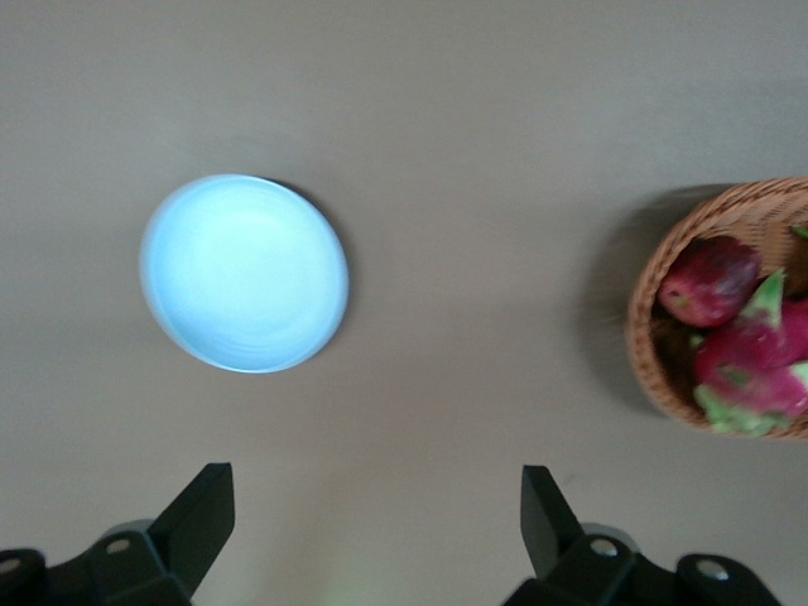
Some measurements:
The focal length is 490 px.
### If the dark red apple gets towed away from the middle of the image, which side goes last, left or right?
left

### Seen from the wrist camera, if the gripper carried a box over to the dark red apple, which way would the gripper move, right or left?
right

